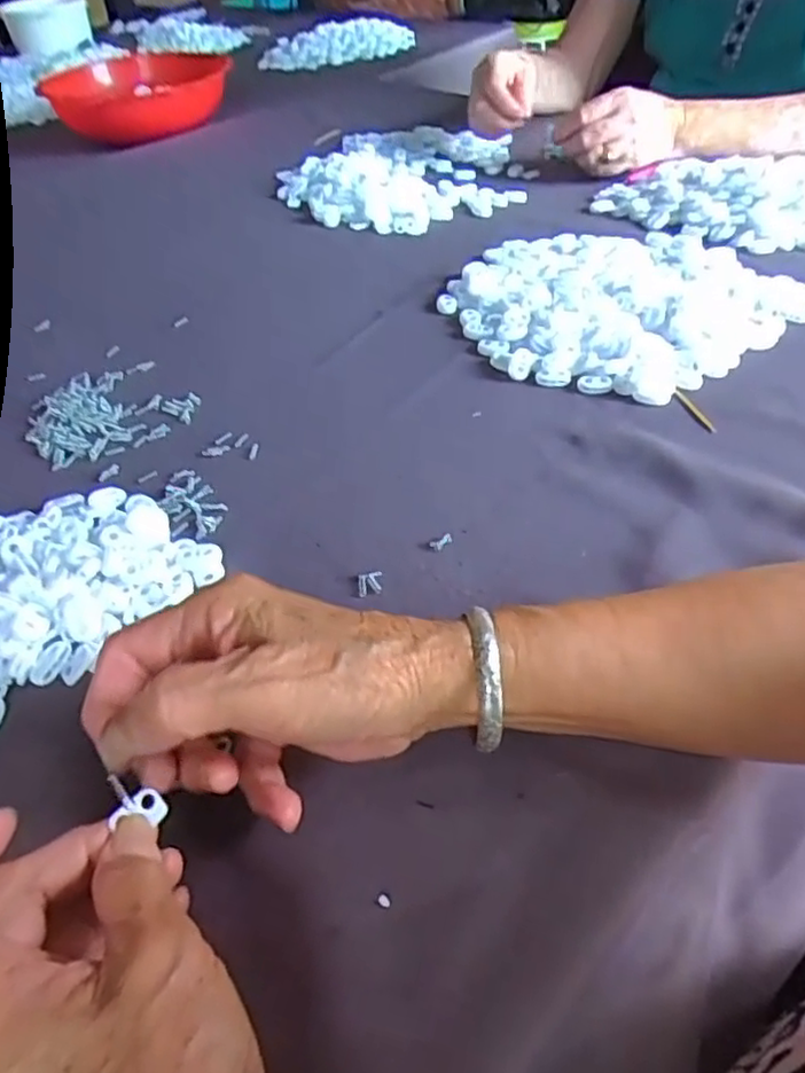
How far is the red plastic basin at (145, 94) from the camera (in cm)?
99.9
